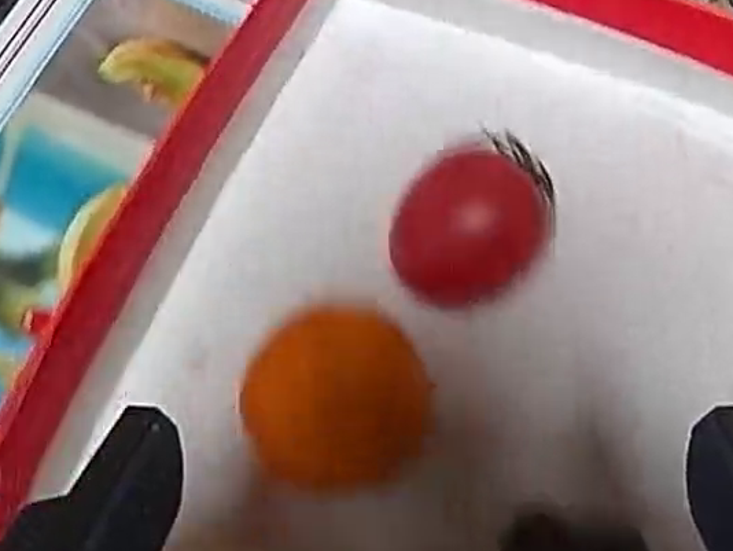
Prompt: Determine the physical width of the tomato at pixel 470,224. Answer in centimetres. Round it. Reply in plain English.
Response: Measured across, the tomato at pixel 470,224 comes to 4 centimetres.

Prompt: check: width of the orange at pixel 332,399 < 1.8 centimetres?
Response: nope

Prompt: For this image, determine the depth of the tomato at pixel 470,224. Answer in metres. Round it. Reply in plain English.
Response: The tomato at pixel 470,224 sits 0.16 metres from the camera.

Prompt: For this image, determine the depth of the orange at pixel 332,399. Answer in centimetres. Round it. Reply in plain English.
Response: From the viewpoint of this photo, the orange at pixel 332,399 is 14 centimetres away.

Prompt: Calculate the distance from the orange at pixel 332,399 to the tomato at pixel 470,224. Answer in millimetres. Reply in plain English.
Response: The straight-line distance between the orange at pixel 332,399 and the tomato at pixel 470,224 is 45 millimetres.

